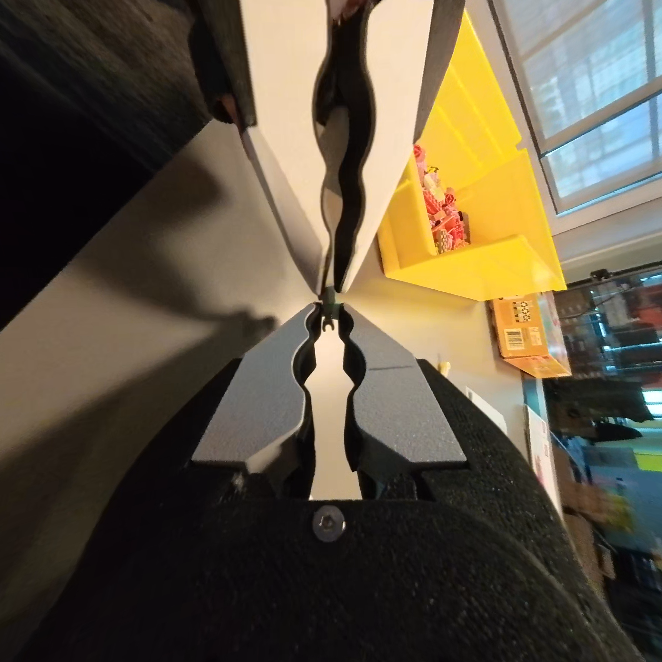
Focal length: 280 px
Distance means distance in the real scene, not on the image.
how far point (228, 11) from point (480, 140)

Around 394 mm.

Work out how far point (431, 3) is from the camera's viewpoint.

Somewhere near 91 mm.

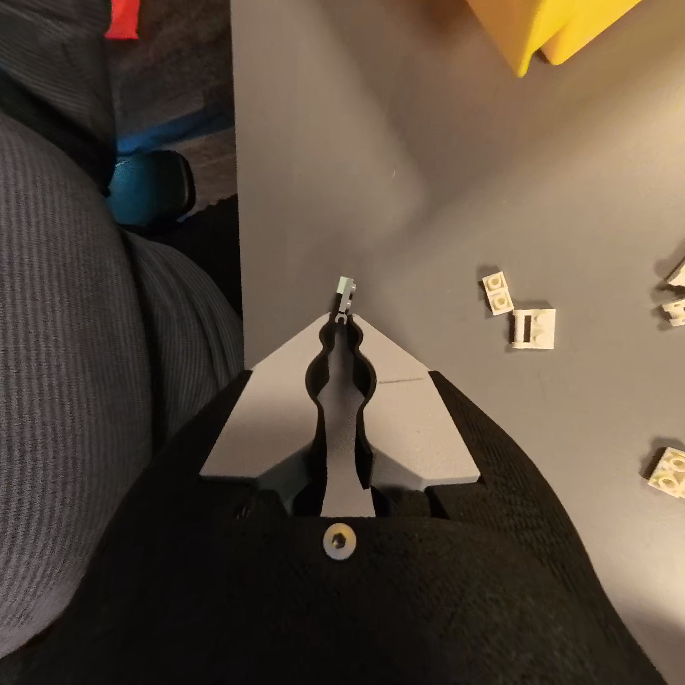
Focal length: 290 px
how far point (229, 485) from point (349, 462)

Around 115 mm.

Work out how far point (487, 130) is from the camera's viewpoint.

Somewhere near 119 mm.

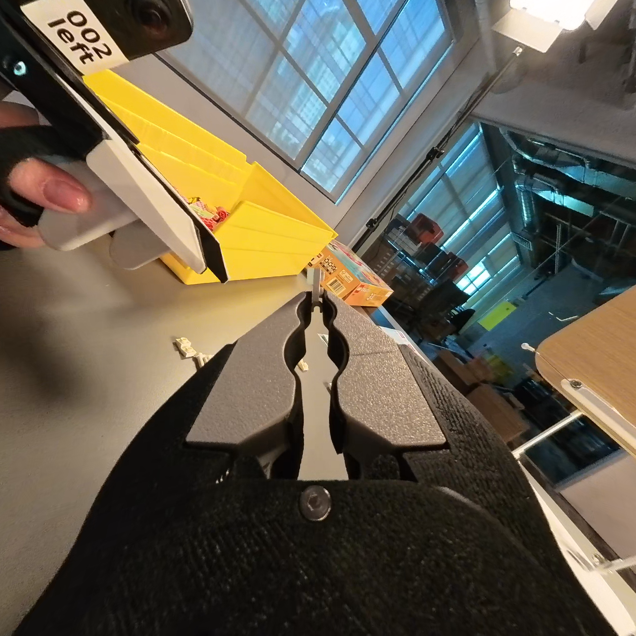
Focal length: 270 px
how far point (235, 78) from point (292, 154)

Around 836 mm.

Work out how far point (292, 154) is from the camera's viewpoint.

Somewhere near 2983 mm.

